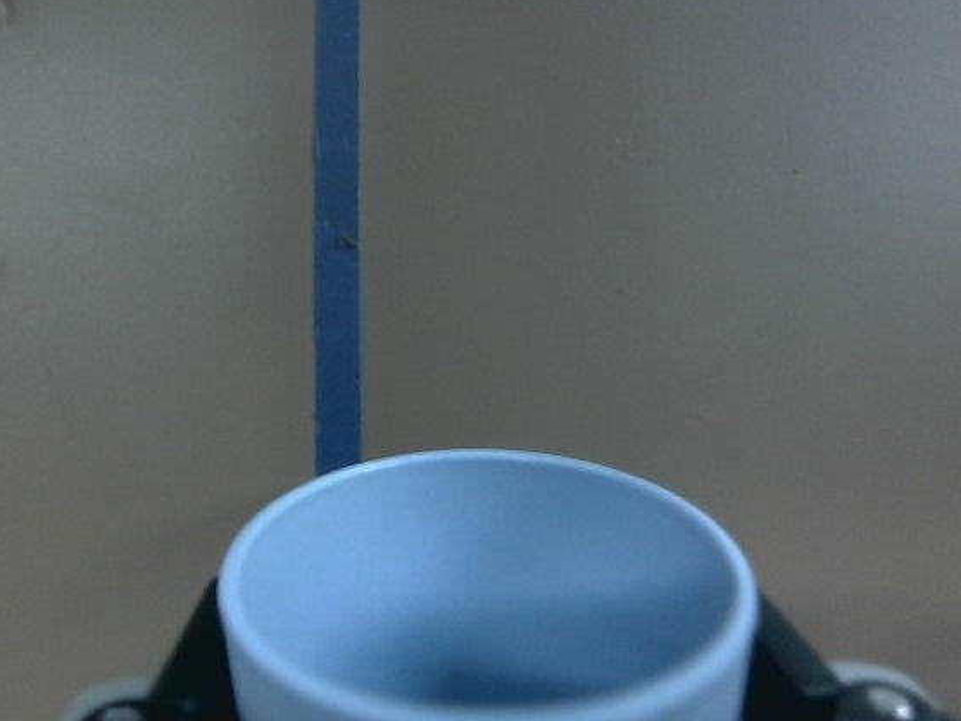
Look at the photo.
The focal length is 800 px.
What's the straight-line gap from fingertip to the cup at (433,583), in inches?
0.8 inches
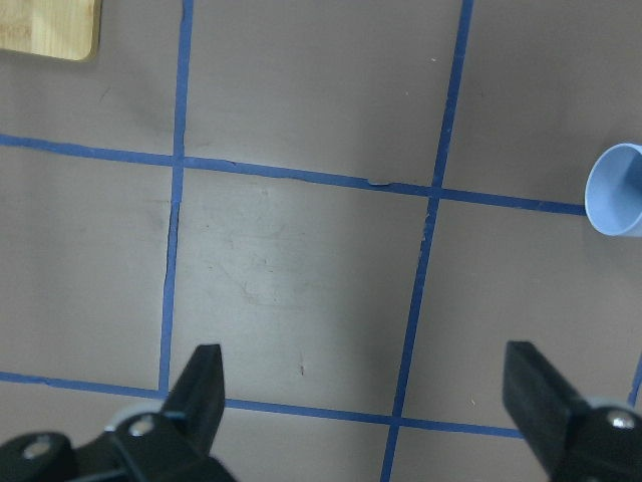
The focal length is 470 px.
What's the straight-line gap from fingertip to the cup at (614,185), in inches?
14.9 inches
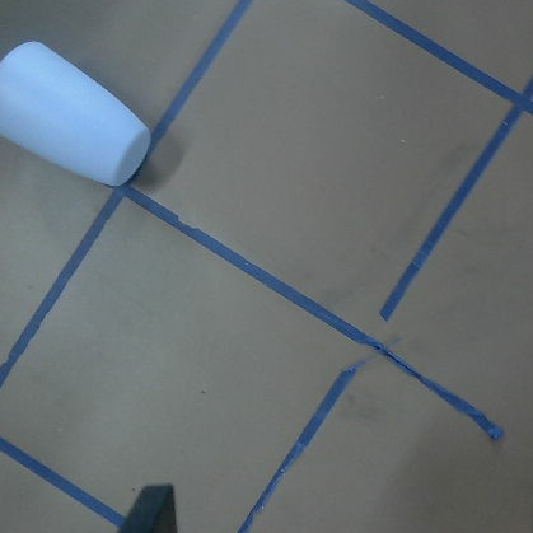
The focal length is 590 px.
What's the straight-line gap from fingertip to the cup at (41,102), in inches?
15.4 inches
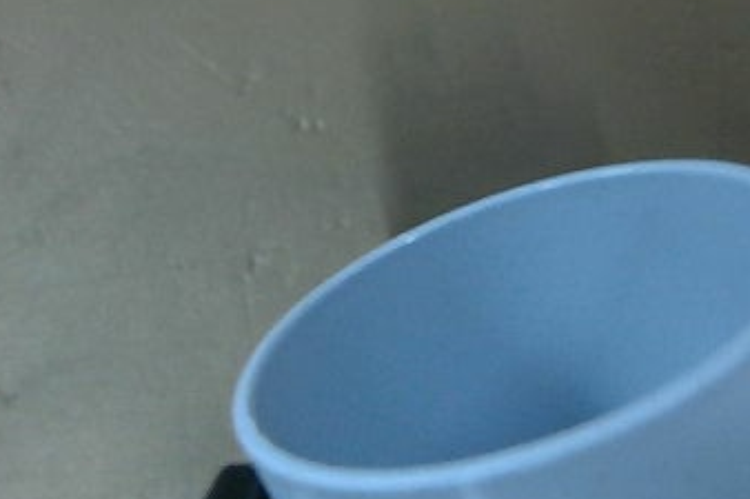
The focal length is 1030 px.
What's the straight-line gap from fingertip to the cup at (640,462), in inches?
2.0 inches
